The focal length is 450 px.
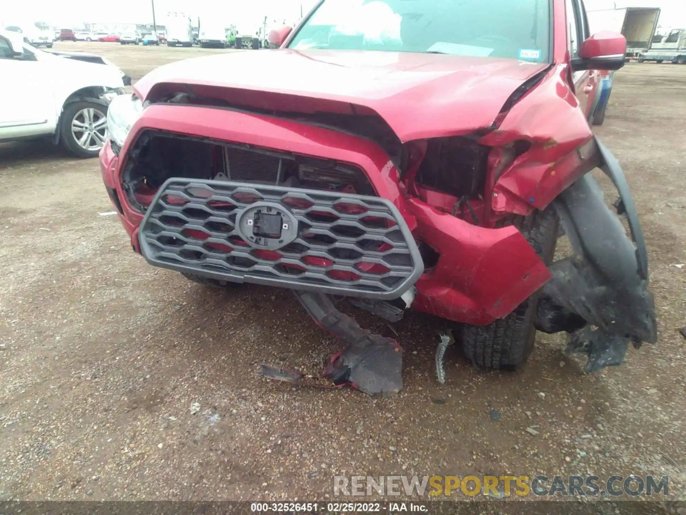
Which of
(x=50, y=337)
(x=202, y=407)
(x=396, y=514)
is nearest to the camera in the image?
(x=396, y=514)

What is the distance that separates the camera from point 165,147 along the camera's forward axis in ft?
6.66

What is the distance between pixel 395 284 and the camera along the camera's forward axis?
1.52 metres

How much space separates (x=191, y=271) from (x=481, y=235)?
3.48ft

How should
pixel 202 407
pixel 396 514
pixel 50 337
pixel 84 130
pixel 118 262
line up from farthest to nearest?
pixel 84 130 > pixel 118 262 > pixel 50 337 > pixel 202 407 > pixel 396 514

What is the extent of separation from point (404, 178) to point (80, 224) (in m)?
3.36

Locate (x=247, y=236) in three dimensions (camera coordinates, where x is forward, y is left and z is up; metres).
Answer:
(1.60, 0.34, 0.07)

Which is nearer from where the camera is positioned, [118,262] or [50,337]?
[50,337]

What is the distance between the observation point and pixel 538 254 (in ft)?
5.56

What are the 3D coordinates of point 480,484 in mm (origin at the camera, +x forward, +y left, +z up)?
(1639, -496, -819)

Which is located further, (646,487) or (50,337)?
(50,337)

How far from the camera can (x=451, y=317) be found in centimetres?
175

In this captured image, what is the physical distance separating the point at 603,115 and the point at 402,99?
295 inches

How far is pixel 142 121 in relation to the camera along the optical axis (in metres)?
1.72

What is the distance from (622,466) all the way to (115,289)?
9.33 feet

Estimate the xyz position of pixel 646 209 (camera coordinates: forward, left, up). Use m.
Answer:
(4.05, -2.71, 0.43)

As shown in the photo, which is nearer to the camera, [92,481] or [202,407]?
[92,481]

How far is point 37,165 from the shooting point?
19.0 ft

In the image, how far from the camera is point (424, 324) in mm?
2504

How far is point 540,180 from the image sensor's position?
61.0 inches

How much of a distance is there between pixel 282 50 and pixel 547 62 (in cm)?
146

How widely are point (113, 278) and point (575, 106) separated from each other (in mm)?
2852

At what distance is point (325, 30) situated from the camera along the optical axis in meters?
2.93
